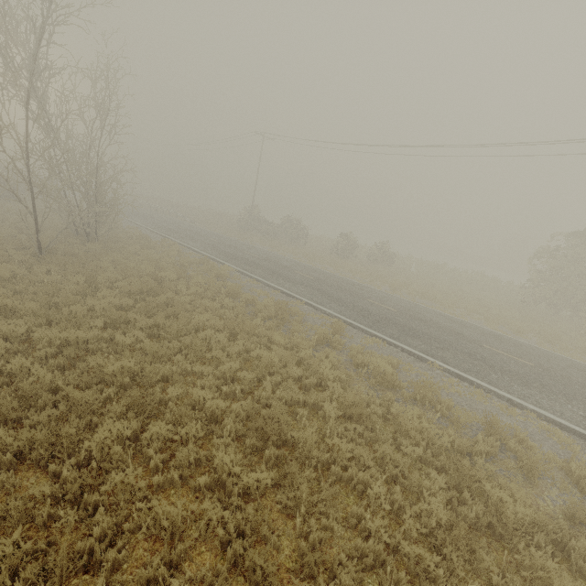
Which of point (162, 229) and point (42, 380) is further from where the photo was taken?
point (162, 229)

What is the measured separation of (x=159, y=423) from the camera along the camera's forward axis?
5719 millimetres

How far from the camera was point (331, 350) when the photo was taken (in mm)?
9609

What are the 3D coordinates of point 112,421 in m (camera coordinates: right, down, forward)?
(-3.51, 2.49, 5.68)

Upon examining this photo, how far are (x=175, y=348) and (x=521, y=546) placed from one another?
27.5 feet

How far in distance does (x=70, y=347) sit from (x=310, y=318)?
8.48 metres

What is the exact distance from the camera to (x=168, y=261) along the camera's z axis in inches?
676

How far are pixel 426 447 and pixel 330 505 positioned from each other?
2.99m

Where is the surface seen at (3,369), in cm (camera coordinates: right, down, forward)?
(-642, 169, 649)

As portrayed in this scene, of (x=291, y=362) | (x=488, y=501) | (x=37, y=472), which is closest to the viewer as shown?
(x=37, y=472)

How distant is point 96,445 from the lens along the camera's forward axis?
5.10 m

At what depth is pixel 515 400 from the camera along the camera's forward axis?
8.91 metres

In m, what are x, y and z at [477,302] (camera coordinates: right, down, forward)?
(13.05, 0.68, 20.72)

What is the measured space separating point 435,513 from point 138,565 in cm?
446

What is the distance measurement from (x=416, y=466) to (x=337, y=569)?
2868 mm

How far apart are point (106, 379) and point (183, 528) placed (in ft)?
14.3

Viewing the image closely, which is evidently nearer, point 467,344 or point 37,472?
point 37,472

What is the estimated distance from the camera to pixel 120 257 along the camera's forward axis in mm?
15516

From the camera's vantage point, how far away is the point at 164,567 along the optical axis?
360 cm

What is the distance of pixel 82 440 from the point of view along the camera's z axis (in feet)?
17.6

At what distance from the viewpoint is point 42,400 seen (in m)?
5.76

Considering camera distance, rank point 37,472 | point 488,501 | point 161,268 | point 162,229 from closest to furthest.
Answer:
point 37,472 → point 488,501 → point 161,268 → point 162,229

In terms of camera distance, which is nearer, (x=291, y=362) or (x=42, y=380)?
(x=42, y=380)
